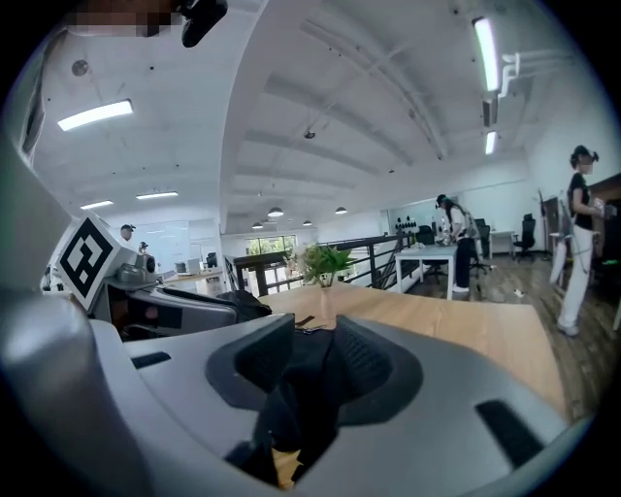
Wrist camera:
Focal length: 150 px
Is pixel (193, 241) nearer the camera than pixel (335, 110) is?
No.
Determine whether pixel (197, 314) or pixel (366, 163) is closer to the camera.
Pixel (197, 314).
Which is closer: pixel (315, 232), pixel (180, 301)?
Pixel (180, 301).
Need depth of pixel (211, 132) from the camera. In m, please.
2.20 meters.
Not the pixel distance, the real one: how far is pixel (180, 301) from pixel (366, 163)? In m, please.
5.50 meters.
